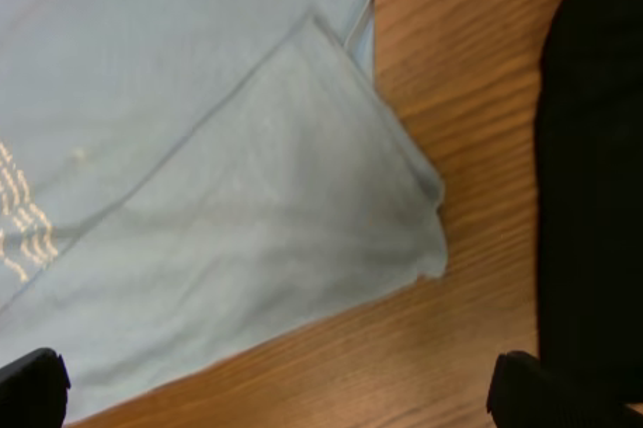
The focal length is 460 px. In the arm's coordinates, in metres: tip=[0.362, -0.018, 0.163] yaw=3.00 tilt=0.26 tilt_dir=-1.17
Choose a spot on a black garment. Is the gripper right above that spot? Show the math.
Black garment: pixel (633, 125)
Where the gripper would land: (321, 209)
Gap right in the picture ≈ 0.153 m
Gap up in the picture ≈ 0.049 m
Picture right, in the arm's axes = (cos(yaw), sin(yaw)) = (cos(3.00), sin(3.00)) = (-0.990, 0.141)
Picture up, in the arm's axes = (-sin(yaw), cos(yaw)) = (-0.141, -0.990)
Move = gap right × picture right + gap up × picture up = 0.153 × (-0.990, 0.141) + 0.049 × (-0.141, -0.990) = (-0.158, -0.027) m
Goal = tip + move = (0.362, -0.018) + (-0.158, -0.027) = (0.204, -0.045) m
Length of the move = √((-0.158)² + (-0.027)²) = 0.160 m
Lined up (within 0.02 m)? 0.160 ≥ 0.02, so no
